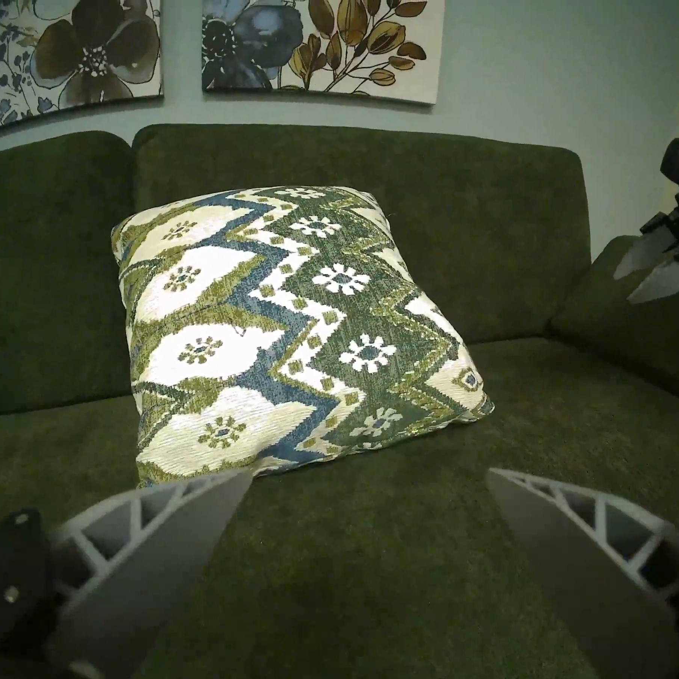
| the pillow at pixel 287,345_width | 346 mm |
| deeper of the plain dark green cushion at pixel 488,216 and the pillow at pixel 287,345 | the plain dark green cushion |
